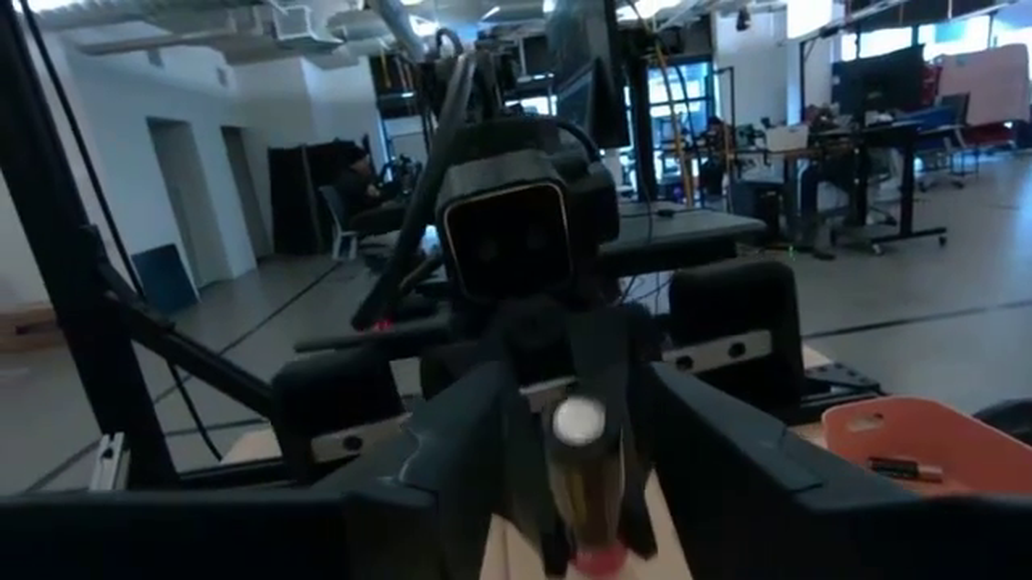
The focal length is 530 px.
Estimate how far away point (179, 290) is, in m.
4.855
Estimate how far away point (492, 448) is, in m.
0.088
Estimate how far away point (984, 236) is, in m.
4.110
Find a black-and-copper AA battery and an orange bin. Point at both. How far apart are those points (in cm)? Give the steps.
Black-and-copper AA battery: pixel (582, 434), depth: about 8.8 cm
Orange bin: pixel (894, 427), depth: about 44.7 cm
Gap in the image plane: about 32.6 cm
Depth gap = 44.7 - 8.8 = 35.9 cm
Distance = sqrt(gap in the image plane^2 + depth gap^2) = sqrt(32.6^2 + 35.9^2) = 48.5 cm
